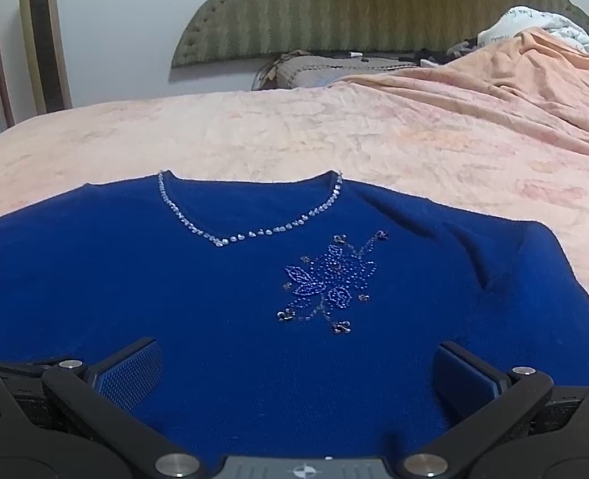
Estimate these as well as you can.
**Which is farther from the spot the photo was taken from, the spot at (240, 203) or the spot at (57, 280)?**
the spot at (240, 203)

**What is the distance between the camera and the spot at (160, 57)? Use m.**
1.475 m

**How do the spot at (47, 122) and the spot at (471, 376) compare, which is closer to the camera?**
the spot at (471, 376)

**Is the spot at (255, 204) further away from the camera than the spot at (198, 97)? (yes/no)**
no

